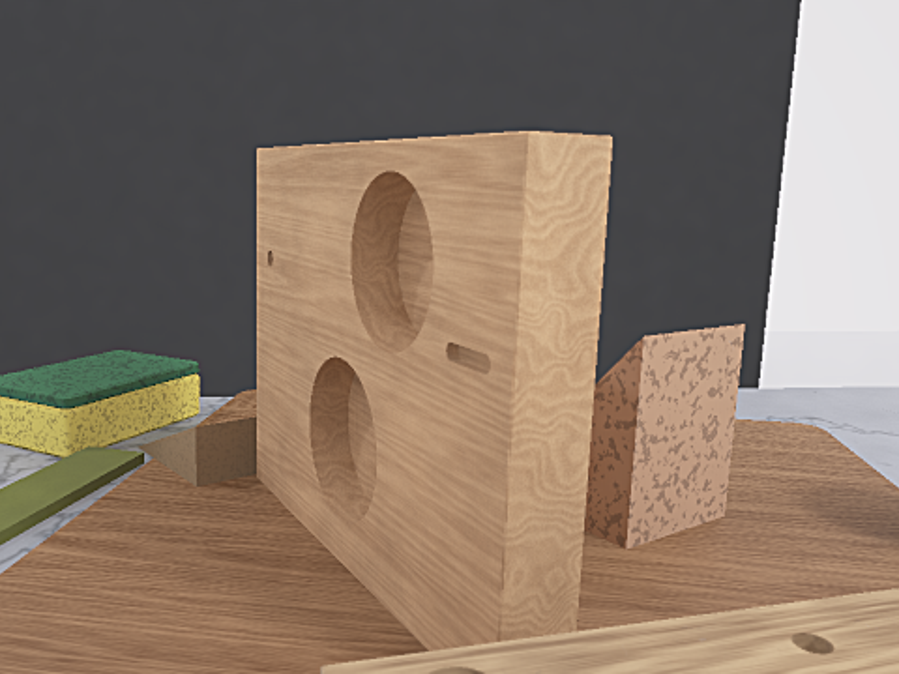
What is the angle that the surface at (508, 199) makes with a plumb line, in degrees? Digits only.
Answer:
0
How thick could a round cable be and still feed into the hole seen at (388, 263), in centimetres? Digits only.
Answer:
5
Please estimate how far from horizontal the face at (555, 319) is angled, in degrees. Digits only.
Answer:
90
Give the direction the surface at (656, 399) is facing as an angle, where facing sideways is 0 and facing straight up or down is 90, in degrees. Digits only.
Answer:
0
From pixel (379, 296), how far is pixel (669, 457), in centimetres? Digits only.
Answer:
12
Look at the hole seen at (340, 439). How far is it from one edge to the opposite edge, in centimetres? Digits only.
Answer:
5
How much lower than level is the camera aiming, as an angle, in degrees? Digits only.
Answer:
10
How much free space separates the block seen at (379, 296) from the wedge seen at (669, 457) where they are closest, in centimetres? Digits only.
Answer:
6
